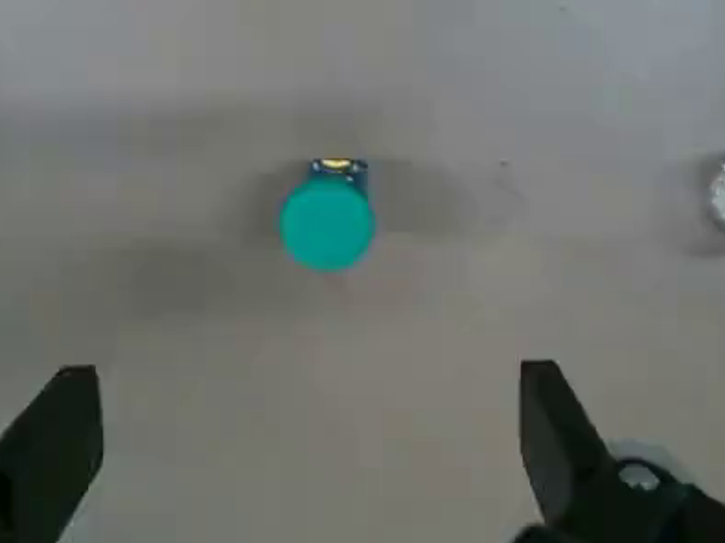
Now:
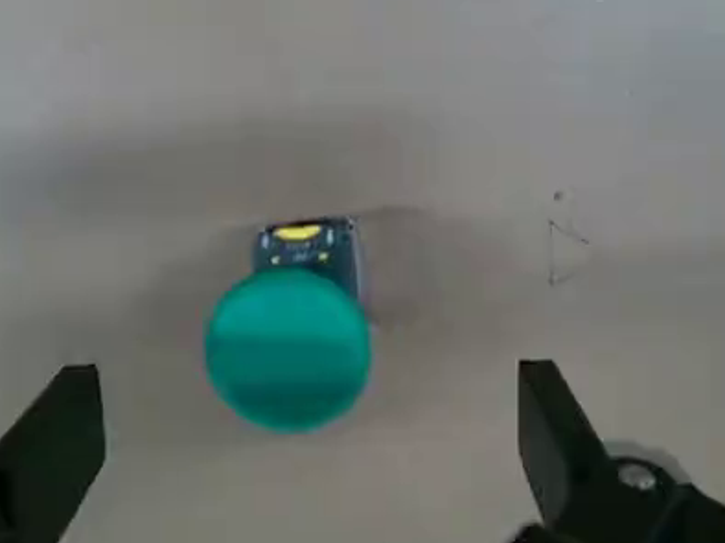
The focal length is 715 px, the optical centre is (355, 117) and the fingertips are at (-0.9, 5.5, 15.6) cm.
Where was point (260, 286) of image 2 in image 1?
[312, 190]
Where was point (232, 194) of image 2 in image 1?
[291, 137]
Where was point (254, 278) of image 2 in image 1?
[309, 185]
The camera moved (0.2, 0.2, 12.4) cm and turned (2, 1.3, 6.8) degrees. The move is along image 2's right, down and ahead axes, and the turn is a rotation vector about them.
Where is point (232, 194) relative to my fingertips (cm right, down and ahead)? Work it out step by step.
In image 1: (291, 137)
Lens distortion: small
Without the rotation = (291, 137) rotated by (-2, -1.3, -6.8) degrees = (279, 170)
Disparity in x = 279 - 232 = 47 px
Pixels from centre = 279 - 355 = -76 px
Depth = (focal length · move right - pixels from centre · move ahead) / disparity = (715 · 0.2 - (-76) · 12.4) / 47 = (143 - (-942.4)) / 47 = 1085.4 / 47 = 23.1 cm
Right of the camera = (x - centre x) · depth / focal length = (232 - 355) · 23.1 / 715 = -4.0 cm
Down from the camera = (y - centre y) · depth / focal length = (194 - 117) · 23.1 / 715 = 2.5 cm
Offset = (right, down, depth) - fingertips = (-4.0, 2.5, 23.1) - (-0.9, 5.5, 15.6) = (-3.1, -3.0, 7.5) cm
Between the fingers? no
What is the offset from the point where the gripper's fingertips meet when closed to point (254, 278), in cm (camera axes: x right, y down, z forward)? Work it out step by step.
In image 1: (309, 185)
Lens distortion: small
Without the rotation = (309, 185) rotated by (-2, -1.3, -6.8) degrees = (302, 216)
Disparity in y = 216 - 278 = -62 px
Pixels from centre = 216 - 117 = 99 px
Depth = (focal length · move down - pixels from centre · move ahead) / disparity = (715 · 0.2 - 99 · 12.4) / (-62) = (143 - 1227.6) / (-62) = -1084.6 / (-62) = 17.5 cm
Right of the camera = (x - centre x) · depth / focal length = (254 - 355) · 17.5 / 715 = -2.5 cm
Down from the camera = (y - centre y) · depth / focal length = (278 - 117) · 17.5 / 715 = 3.9 cm
Offset = (right, down, depth) - fingertips = (-2.5, 3.9, 17.5) - (-0.9, 5.5, 15.6) = (-1.6, -1.6, 1.9) cm
Between the fingers? no
